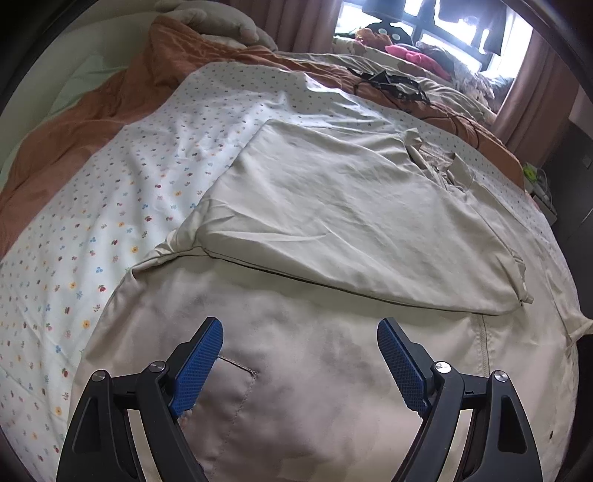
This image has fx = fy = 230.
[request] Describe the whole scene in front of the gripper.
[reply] A bed is covered with a white sheet dotted with small colorful prints, and a light beige garment lies partly folded on top of it. A rust-brown cloth runs along the far side of the bed, with a bright window and brown curtains behind it. Two black gripper fingers with blue pads reach in from the bottom of the view.
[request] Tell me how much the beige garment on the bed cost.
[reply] I can't tell what the garment cost from the photo.
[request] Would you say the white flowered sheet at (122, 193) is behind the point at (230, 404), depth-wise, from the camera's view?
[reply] yes
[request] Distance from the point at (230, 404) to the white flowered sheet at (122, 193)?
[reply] 25.8 cm
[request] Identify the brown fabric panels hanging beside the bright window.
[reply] They are curtains.
